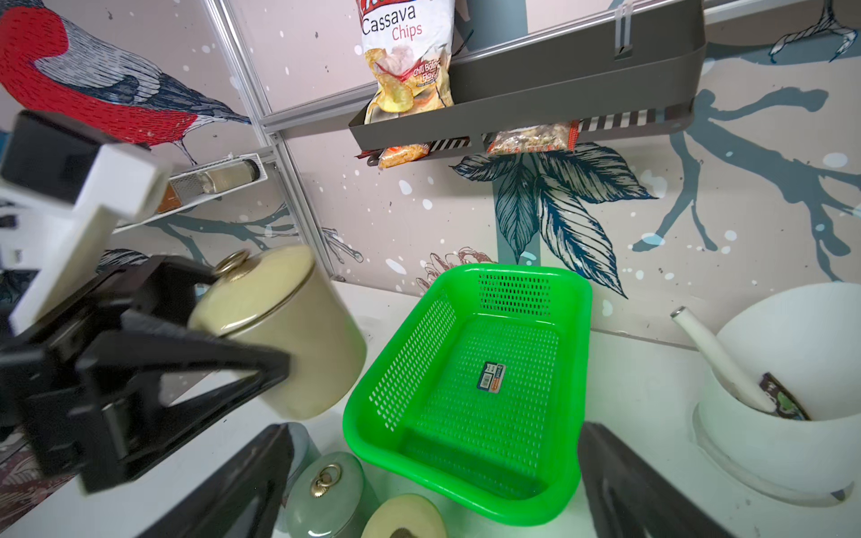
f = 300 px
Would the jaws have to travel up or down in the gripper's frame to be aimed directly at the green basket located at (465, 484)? It's down.
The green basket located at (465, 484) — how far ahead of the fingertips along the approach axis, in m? Estimated 0.101 m.
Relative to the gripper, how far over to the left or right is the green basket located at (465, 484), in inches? Maybe 1.2 in right.
